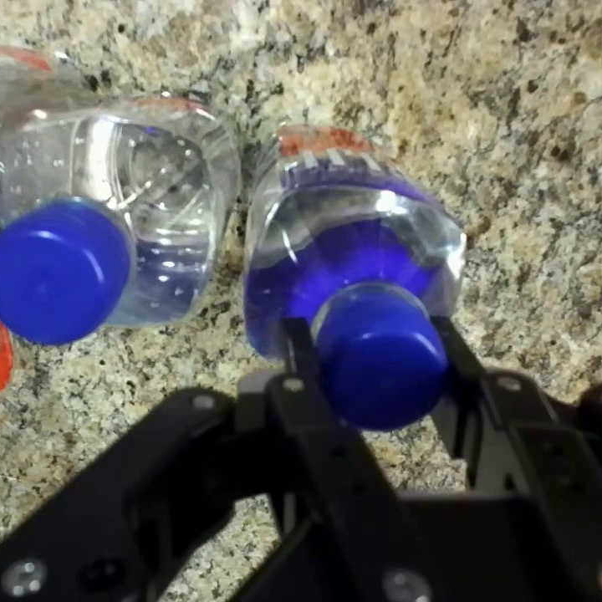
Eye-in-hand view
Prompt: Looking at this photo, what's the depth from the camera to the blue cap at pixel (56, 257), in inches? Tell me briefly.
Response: Somewhere near 5.1 inches.

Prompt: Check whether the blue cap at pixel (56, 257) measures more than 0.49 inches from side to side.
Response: Yep

